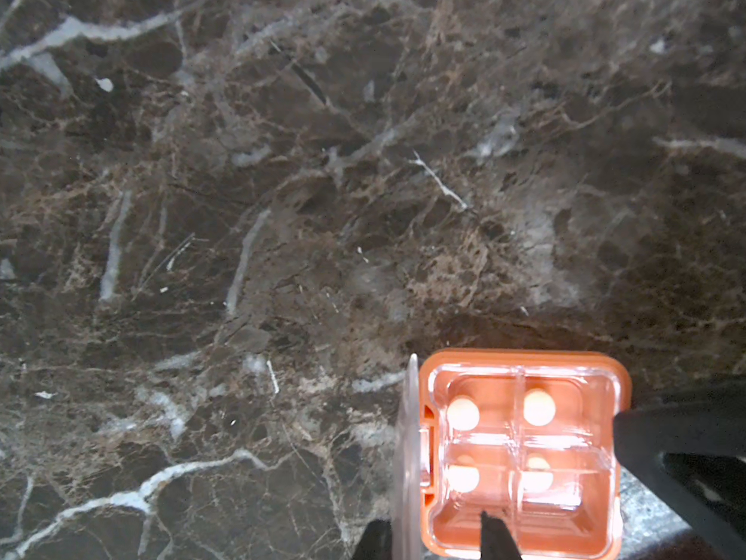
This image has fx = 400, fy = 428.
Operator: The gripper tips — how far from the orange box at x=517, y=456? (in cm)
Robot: roughly 5.2 centimeters
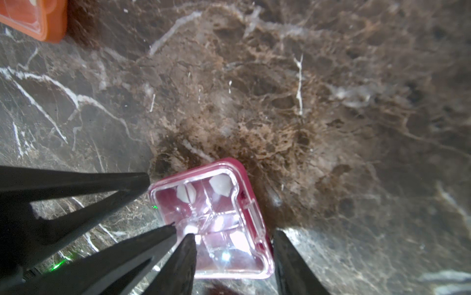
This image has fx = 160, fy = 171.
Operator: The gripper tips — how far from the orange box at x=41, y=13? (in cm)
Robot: roughly 17.7 centimeters
